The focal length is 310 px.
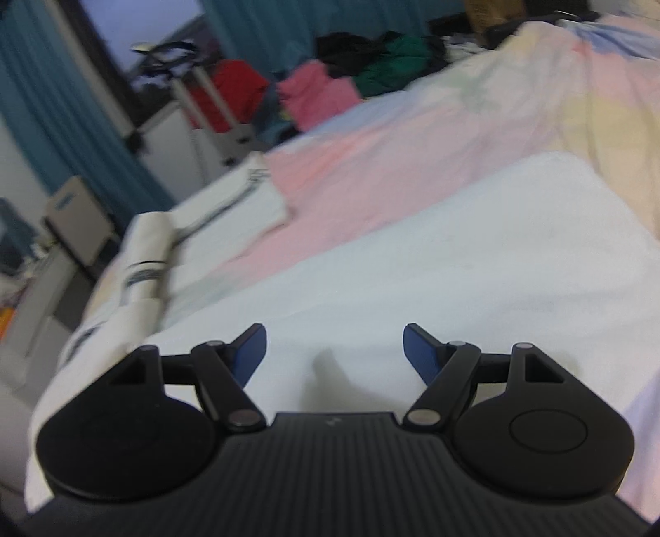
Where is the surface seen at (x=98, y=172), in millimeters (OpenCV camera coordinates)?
(-1522, -582, 1460)

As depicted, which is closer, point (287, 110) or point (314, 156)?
point (314, 156)

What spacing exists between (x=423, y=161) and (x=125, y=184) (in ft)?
6.309

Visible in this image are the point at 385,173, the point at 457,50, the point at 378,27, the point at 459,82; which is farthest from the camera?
the point at 378,27

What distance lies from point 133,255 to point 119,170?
164.5cm

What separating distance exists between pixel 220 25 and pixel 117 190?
1188 millimetres

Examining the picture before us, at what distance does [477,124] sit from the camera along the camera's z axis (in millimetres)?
340

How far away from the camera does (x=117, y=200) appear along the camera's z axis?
5.286 ft

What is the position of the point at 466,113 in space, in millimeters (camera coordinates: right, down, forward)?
(183, -210, 367)

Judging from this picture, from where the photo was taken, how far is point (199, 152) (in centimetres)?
164.3

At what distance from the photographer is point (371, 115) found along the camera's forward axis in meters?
0.466

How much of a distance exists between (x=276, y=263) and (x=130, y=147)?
1.824 m

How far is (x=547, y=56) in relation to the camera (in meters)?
0.376

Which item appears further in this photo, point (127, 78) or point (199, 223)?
point (127, 78)

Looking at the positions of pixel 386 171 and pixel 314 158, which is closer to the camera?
pixel 386 171

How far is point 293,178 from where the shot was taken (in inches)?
16.90

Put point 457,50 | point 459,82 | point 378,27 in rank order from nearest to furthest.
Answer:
point 459,82
point 457,50
point 378,27

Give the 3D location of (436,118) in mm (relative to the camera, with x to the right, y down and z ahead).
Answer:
(142, -205, 385)

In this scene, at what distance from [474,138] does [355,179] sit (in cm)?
15.6

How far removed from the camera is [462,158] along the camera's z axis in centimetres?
30.5

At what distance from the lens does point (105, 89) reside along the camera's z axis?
1.293 meters

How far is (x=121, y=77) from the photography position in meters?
1.315

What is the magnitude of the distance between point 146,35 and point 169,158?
0.862m
